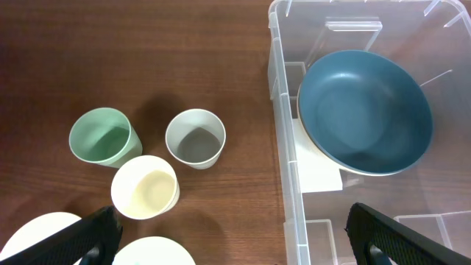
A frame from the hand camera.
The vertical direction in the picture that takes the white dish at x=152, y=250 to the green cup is up.
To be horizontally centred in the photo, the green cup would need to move right.
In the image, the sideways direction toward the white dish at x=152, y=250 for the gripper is left.
